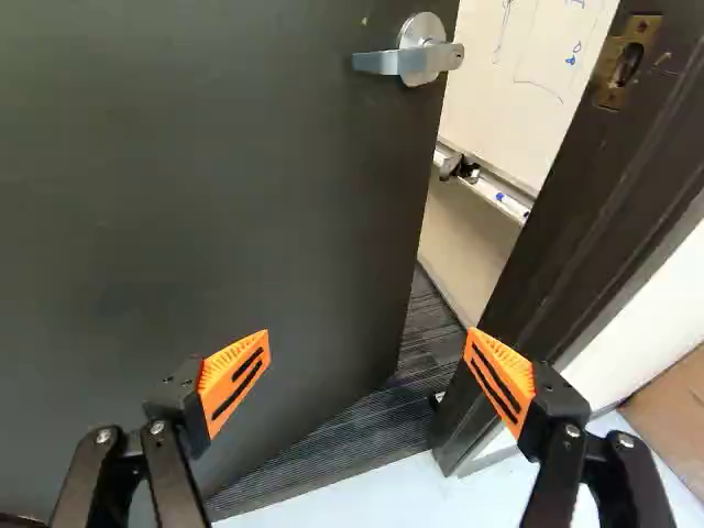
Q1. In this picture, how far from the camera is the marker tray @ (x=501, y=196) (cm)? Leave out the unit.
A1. 73.5

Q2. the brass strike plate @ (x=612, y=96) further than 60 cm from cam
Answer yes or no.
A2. no

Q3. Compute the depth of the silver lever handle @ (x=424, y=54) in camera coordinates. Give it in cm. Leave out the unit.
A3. 30.9

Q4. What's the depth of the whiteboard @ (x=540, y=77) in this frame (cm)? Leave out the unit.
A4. 58.4

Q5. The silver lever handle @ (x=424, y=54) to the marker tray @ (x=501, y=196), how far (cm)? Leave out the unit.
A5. 53.4

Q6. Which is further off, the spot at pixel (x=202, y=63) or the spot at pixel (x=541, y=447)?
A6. spot at pixel (x=202, y=63)

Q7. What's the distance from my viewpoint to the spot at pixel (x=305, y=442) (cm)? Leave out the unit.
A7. 86.6

